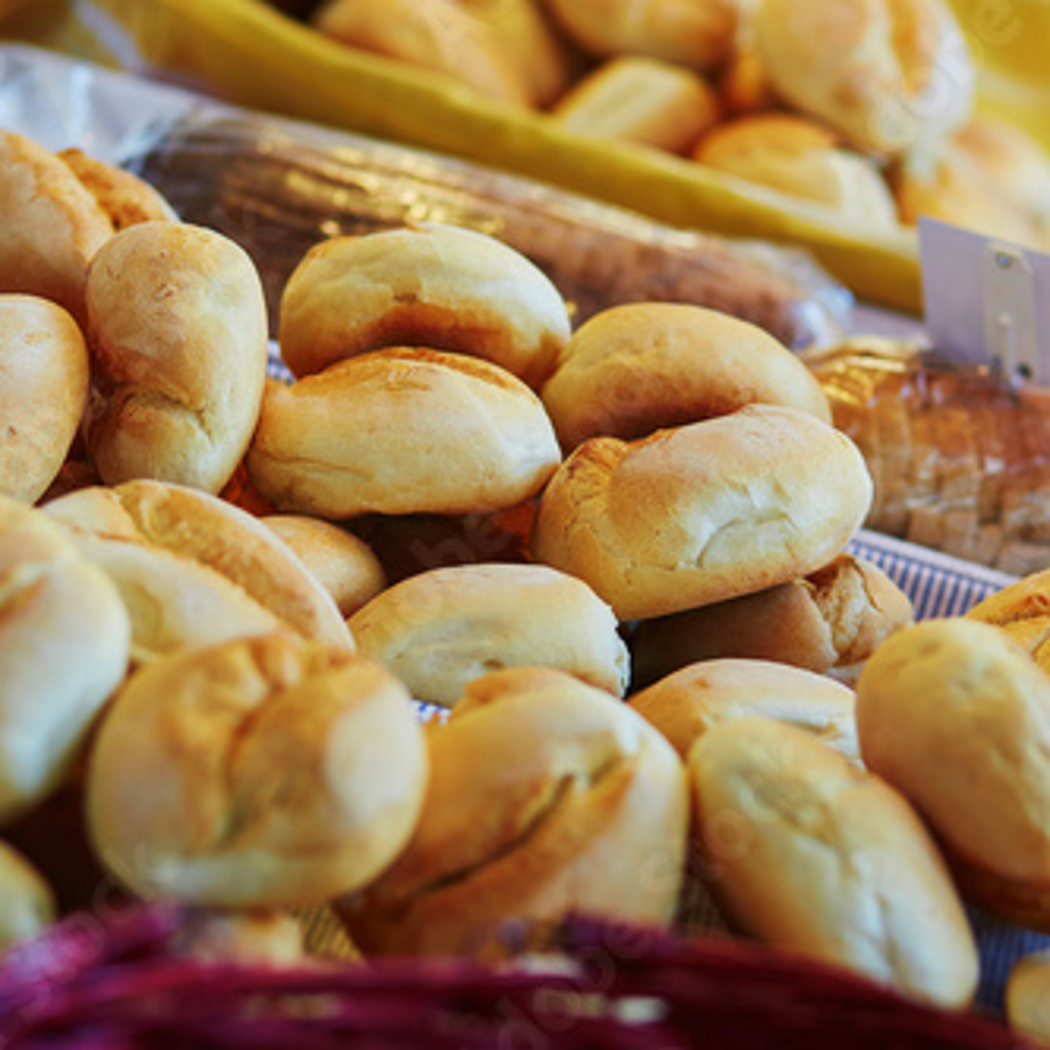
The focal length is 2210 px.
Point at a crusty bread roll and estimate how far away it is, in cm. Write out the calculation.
Position in the image: (704, 509)
Opposite edges: (531, 543), (868, 477)
Size in pixels = √((868 − 531)² + (543 − 477)²) = 343 px
Physical size ≈ 10.0 cm
Distance = focal length × physical size / size in pixels = 2210 × 10.0 / 343 = 64.4 cm
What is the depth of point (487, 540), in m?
0.702
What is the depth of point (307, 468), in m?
0.661
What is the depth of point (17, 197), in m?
0.700
